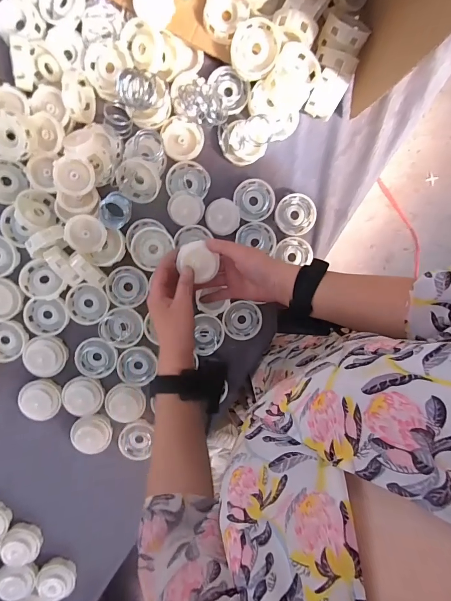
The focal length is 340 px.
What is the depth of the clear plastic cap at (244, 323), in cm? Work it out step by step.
Edges: (222, 320), (262, 320)
Real size ~ 6.4 cm
Size in the image = 262 - 222 = 40 px
Distance from the camera = focal length * real size / size in the image = 340 * 6.4 / 40 = 54.4 cm
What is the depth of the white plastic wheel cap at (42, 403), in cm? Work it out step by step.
Edges: (17, 400), (61, 400)
Real size ~ 6.7 cm
Size in the image = 61 - 17 = 44 px
Distance from the camera = focal length * real size / size in the image = 340 * 6.7 / 44 = 51.8 cm
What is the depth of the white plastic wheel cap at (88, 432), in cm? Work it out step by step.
Edges: (69, 434), (112, 434)
Real size ~ 6.7 cm
Size in the image = 112 - 69 = 43 px
Distance from the camera = focal length * real size / size in the image = 340 * 6.7 / 43 = 53.0 cm
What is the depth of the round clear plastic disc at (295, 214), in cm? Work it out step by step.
Edges: (295, 193), (295, 236)
Real size ~ 6.6 cm
Size in the image = 236 - 193 = 43 px
Distance from the camera = focal length * real size / size in the image = 340 * 6.6 / 43 = 52.2 cm
